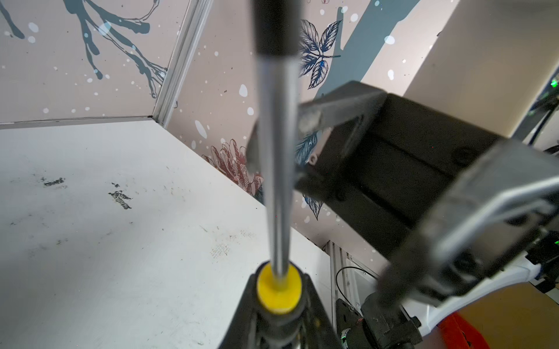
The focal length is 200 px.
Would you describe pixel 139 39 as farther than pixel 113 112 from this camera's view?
No

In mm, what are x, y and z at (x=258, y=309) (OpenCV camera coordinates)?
(-7, 47, 71)

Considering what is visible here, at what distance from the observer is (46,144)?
364 mm

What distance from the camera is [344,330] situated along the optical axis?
0.41 m

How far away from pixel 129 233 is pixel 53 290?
0.10 metres

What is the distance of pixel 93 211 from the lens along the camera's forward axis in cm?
32.2

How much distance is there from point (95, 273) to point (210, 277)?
0.16 meters

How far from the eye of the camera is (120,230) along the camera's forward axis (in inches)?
12.72

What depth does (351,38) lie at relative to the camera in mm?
509

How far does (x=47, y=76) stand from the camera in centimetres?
39.4

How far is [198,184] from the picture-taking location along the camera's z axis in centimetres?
52.4

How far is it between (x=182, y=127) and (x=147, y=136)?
0.17 metres

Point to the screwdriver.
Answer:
(276,169)

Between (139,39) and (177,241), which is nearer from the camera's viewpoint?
(177,241)

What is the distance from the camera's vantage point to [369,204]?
0.363 feet

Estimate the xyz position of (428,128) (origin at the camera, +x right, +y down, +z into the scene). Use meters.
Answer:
(0.071, -0.019, 0.093)

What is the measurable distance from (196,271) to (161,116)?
1.854 feet

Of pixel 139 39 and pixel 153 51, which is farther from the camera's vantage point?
pixel 153 51
